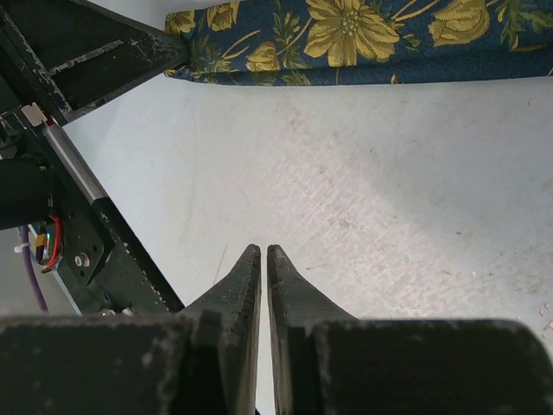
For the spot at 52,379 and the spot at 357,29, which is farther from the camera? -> The spot at 357,29 is further away.
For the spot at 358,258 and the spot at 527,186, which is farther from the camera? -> The spot at 358,258 is further away.
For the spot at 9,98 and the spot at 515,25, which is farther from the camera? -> The spot at 9,98 is further away.
